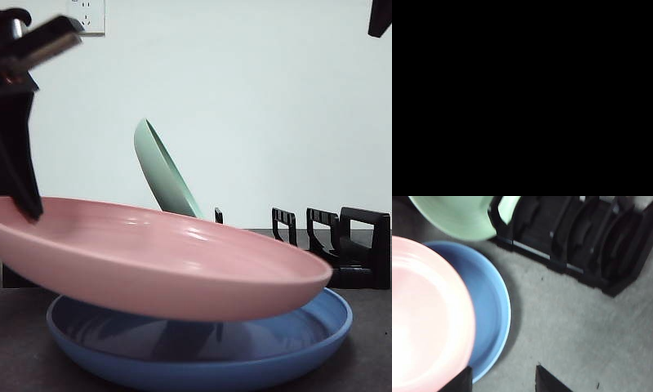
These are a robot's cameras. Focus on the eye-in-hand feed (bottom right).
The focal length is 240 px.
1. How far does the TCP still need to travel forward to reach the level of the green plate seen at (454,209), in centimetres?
About 22.2 centimetres
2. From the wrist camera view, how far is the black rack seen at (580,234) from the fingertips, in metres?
About 0.266 metres
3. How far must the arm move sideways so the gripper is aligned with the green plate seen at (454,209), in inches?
Left 2.3 inches
